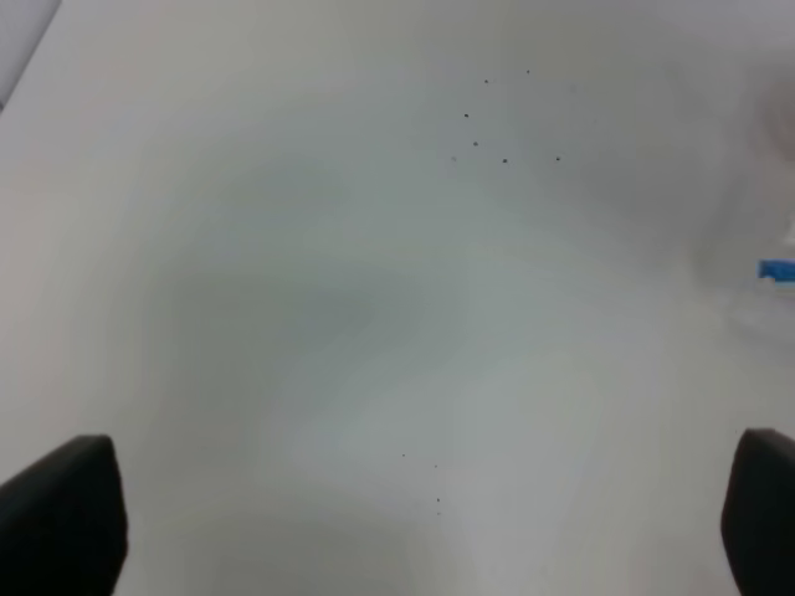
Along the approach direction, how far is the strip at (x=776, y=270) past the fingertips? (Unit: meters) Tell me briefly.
Close to 0.315 meters.
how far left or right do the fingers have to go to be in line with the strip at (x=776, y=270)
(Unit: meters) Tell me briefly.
0.217 meters to the right.
